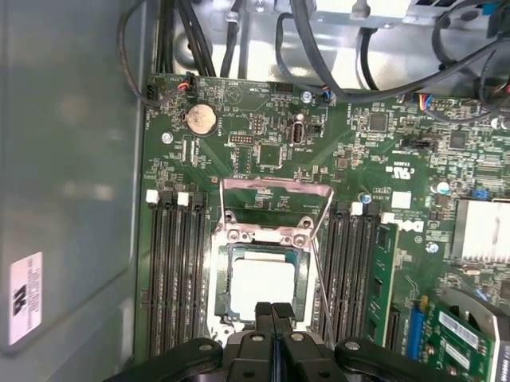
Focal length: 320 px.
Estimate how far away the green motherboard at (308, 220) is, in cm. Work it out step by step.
Real size ≈ 23.0 cm
Edges: (140, 220), (456, 220)
Size in pixels = 456 - 140 = 316 px
Distance from the camera = focal length × real size / size in pixels = 320 × 23.0 / 316 = 23.3 cm
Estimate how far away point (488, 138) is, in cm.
22.5
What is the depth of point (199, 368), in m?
0.10
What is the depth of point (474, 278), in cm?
23.3
